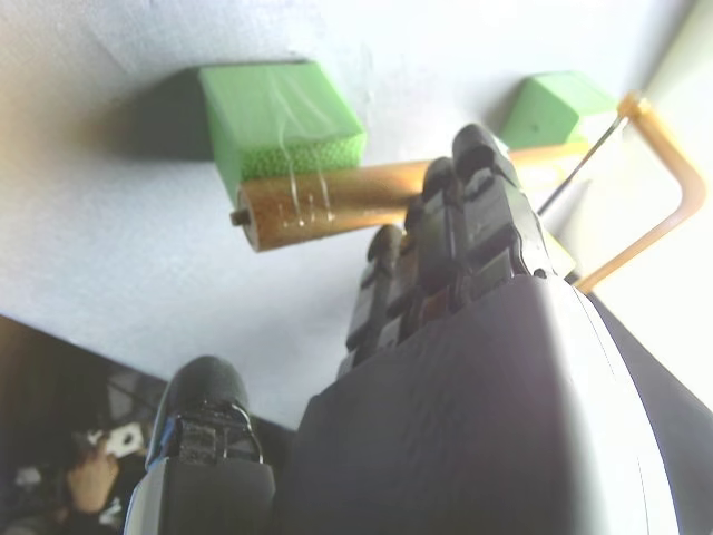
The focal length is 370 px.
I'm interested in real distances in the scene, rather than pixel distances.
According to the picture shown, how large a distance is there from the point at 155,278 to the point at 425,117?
0.232m

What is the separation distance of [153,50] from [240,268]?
0.174m

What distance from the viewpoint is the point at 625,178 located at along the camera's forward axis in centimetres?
50.1

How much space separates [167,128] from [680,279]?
0.610m

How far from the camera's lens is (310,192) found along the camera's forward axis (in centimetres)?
14.7

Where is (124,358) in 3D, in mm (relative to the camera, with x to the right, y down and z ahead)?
(-226, 65, 322)

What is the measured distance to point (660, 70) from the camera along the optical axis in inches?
15.63

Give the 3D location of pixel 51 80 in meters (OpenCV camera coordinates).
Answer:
(-0.137, -0.085, 0.149)

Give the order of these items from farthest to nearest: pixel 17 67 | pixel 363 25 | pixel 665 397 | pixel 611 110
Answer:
1. pixel 665 397
2. pixel 611 110
3. pixel 363 25
4. pixel 17 67

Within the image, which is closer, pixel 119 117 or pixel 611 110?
pixel 119 117

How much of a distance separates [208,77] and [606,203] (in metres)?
0.556

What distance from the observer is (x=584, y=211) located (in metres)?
0.580

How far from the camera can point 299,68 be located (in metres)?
0.185

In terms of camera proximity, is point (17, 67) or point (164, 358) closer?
point (17, 67)

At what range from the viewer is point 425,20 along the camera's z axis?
0.701 ft

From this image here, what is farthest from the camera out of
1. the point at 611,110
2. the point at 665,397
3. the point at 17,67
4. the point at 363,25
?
the point at 665,397

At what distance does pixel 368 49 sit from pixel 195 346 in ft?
0.999

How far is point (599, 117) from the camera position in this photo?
0.269 m

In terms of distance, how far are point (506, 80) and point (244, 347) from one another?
36.6 centimetres

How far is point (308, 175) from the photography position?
15.0 cm

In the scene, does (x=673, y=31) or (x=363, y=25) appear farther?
(x=673, y=31)

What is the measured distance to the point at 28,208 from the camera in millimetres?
186

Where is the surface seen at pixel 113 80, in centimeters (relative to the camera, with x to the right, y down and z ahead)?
(-11.9, -9.0, 16.0)
